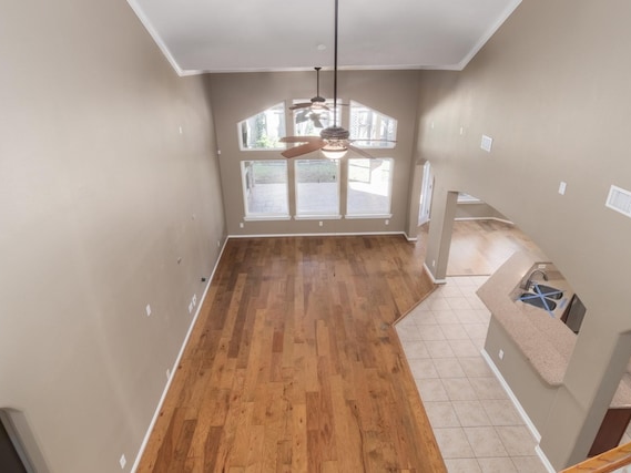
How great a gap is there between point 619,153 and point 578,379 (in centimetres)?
217

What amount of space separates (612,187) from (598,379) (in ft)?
5.64

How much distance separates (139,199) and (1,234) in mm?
2163

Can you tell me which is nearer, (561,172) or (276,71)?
(561,172)

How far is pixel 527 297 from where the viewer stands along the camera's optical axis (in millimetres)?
5526

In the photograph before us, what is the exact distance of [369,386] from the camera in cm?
549

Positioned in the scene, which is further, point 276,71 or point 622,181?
point 276,71

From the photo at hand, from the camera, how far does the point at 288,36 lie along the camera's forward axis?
539 cm

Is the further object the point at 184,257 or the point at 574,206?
the point at 184,257

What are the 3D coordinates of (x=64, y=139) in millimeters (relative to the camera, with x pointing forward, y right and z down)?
(3133, -2064, -804)

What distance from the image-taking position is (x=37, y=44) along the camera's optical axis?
2818 mm

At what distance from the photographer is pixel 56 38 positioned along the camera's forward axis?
304cm

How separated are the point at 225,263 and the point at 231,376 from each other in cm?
364

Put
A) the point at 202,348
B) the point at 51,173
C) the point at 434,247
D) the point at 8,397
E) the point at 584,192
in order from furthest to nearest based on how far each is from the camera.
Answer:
the point at 434,247
the point at 202,348
the point at 584,192
the point at 51,173
the point at 8,397

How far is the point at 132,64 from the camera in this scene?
443cm

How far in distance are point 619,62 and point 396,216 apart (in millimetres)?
7090

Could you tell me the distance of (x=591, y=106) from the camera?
3440 millimetres

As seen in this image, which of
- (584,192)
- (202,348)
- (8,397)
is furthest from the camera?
(202,348)

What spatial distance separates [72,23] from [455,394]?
19.8ft

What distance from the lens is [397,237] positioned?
1022cm

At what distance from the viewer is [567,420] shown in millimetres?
3970

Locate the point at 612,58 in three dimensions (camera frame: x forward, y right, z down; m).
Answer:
(3.19, 2.44, -1.46)

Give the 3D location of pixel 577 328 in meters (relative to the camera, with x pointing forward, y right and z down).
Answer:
(5.79, 3.89, 1.37)
